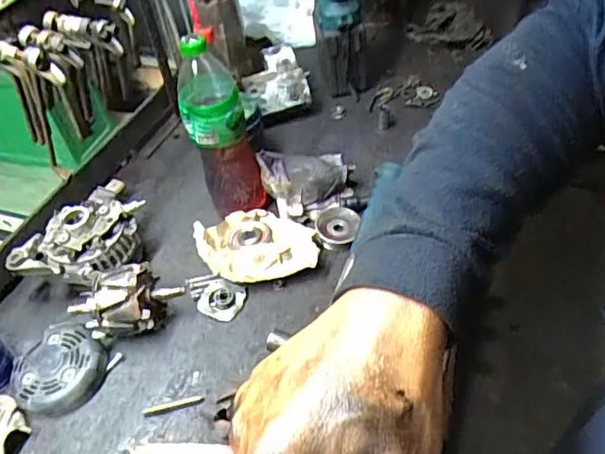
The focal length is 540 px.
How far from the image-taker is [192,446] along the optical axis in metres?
0.585

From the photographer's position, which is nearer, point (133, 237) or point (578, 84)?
point (578, 84)

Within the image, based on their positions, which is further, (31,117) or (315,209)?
(315,209)

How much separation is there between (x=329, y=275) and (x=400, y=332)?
19.55 inches

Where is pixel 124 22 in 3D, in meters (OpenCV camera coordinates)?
(-0.199, -0.231, 0.625)

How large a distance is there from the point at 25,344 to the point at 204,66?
0.379 m

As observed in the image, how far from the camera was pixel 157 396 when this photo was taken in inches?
24.83

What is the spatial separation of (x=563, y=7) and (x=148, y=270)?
0.515 m

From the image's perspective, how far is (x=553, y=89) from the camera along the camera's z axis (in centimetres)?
31.7

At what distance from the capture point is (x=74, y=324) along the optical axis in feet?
2.196

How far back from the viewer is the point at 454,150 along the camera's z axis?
0.979 ft

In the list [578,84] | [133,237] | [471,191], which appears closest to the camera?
[471,191]

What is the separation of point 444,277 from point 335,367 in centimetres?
6.5

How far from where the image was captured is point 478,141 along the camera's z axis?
11.73 inches

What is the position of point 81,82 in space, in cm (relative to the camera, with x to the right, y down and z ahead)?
(-25.7, -16.9, 65.1)

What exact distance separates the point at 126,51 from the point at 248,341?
36.9 cm

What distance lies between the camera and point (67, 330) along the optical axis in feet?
2.171

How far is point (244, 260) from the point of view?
2.290 feet

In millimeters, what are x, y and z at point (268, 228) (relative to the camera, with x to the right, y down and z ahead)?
(-46, 2, 745)

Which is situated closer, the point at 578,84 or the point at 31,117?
the point at 578,84

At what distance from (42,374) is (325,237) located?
380 mm

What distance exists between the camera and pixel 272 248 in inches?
27.98

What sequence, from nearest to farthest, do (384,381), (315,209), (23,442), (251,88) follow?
(384,381) < (23,442) < (315,209) < (251,88)
